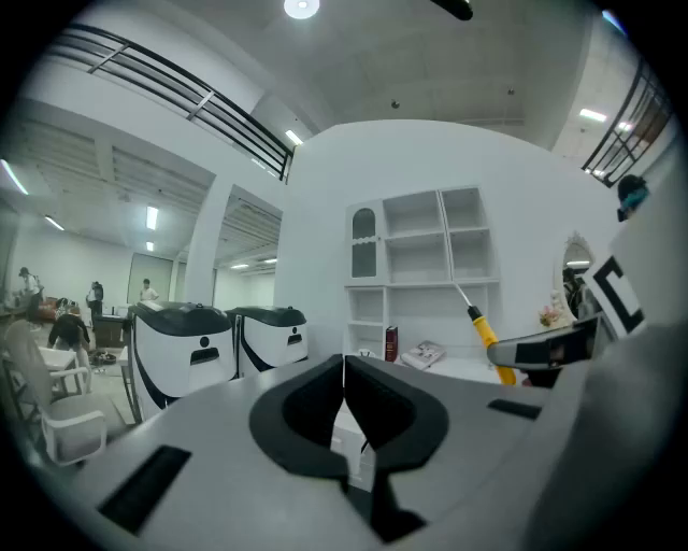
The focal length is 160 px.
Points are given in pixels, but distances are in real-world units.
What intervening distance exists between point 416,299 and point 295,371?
122.5 cm

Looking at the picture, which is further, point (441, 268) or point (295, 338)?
point (295, 338)

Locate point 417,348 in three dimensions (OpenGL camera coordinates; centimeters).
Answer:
(50.3, -49.7, -98.6)

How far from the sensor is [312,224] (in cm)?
183.2

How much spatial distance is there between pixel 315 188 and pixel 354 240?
119.1 centimetres

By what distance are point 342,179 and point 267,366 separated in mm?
1955

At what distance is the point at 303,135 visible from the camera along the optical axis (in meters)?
2.967

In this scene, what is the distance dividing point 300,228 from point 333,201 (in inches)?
20.98

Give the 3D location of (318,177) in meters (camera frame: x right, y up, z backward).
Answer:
(-0.319, 1.288, -1.942)

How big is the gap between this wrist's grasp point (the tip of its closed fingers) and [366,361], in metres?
0.016

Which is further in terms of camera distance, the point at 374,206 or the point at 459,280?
the point at 374,206

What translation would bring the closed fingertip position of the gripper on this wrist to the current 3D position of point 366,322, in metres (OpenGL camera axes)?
(0.152, -0.279, -0.987)

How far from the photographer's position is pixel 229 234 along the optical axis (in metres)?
3.337

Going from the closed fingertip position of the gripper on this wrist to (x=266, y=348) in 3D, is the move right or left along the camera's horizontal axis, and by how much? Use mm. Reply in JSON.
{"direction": "left", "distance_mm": 548}

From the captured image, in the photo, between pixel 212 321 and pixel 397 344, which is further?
pixel 397 344

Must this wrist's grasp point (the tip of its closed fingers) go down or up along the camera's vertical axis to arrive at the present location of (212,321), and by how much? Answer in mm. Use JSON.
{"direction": "down", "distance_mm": 196}

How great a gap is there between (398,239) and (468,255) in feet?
1.728

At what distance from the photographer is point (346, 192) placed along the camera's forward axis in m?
1.645

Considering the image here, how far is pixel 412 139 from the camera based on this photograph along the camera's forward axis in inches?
52.43

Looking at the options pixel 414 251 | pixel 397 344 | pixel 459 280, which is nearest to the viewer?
pixel 459 280

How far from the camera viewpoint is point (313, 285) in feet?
5.505

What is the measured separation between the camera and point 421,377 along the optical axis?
2.81 inches

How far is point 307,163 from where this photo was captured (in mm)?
2158

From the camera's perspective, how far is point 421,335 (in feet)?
3.561

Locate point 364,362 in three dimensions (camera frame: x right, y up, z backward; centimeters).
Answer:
(1.4, -5.5, -9.5)

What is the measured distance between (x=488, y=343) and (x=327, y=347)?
1.493 m

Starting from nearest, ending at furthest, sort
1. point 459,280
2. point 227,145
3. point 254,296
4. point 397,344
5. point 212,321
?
point 212,321 < point 459,280 < point 397,344 < point 227,145 < point 254,296
